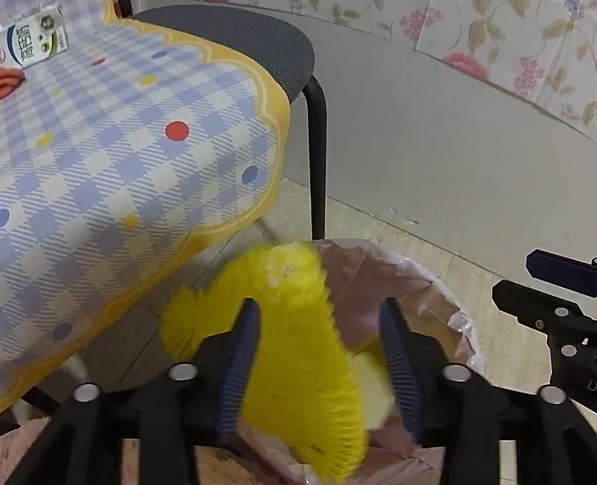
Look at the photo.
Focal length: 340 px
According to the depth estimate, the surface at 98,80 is 8.7 inches from the camera.
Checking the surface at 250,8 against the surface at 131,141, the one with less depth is the surface at 131,141.
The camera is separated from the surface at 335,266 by 15.4 inches.
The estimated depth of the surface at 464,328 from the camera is 12.9 inches.
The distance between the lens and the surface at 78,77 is 9.0 inches.
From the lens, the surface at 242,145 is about 8.6 inches away.
